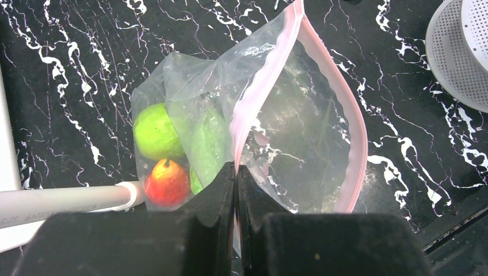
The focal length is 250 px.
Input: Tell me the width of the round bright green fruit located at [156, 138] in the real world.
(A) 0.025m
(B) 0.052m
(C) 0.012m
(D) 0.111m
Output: B
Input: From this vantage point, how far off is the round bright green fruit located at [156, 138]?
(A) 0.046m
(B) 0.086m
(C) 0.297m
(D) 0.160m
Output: C
